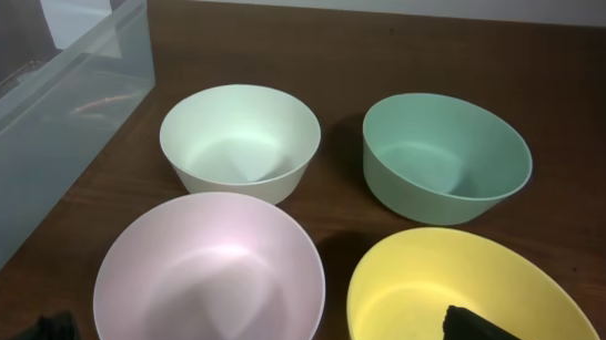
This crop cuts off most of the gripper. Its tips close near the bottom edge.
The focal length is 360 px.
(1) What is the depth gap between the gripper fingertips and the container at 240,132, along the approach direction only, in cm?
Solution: 25.5 cm
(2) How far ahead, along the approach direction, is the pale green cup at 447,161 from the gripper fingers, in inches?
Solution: 9.2 in
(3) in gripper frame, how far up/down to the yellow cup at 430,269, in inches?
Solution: 2.6 in down
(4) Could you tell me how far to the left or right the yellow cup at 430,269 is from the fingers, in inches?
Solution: 4.4 in right
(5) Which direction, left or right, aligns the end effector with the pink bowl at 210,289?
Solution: left
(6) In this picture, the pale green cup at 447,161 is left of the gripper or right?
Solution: right
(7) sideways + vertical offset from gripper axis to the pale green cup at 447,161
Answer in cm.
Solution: 17.2 cm right / 3.1 cm down
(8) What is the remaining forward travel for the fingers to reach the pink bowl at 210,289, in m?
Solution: 0.118 m
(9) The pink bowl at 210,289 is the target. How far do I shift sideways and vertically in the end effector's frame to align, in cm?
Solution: 2.9 cm left / 8.2 cm down
